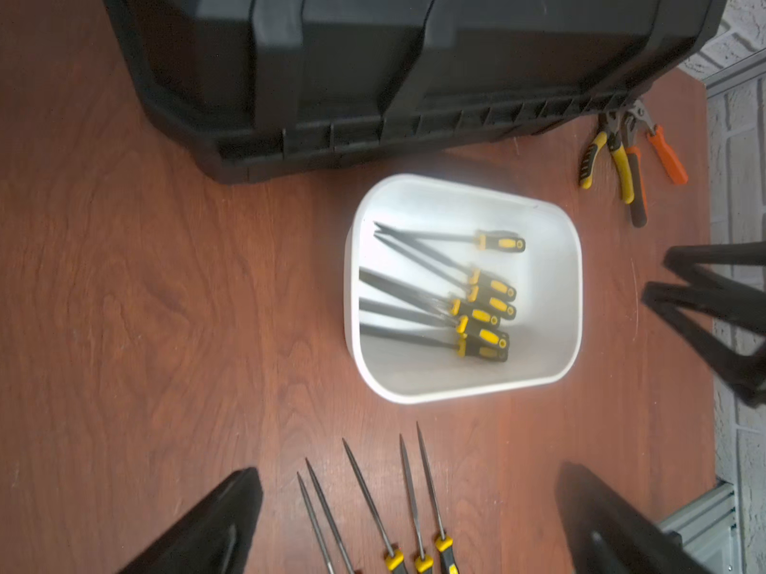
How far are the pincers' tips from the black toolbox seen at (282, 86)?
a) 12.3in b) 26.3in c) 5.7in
c)
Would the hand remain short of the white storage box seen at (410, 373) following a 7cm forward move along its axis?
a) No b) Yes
b)
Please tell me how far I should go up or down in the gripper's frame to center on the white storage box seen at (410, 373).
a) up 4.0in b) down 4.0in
b)
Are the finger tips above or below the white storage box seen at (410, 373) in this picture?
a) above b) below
b)
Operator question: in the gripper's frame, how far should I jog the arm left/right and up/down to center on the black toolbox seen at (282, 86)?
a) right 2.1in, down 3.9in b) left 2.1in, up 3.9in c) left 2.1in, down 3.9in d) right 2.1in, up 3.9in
b)
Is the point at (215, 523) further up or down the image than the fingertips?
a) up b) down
b)
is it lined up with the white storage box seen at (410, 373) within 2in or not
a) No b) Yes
a)
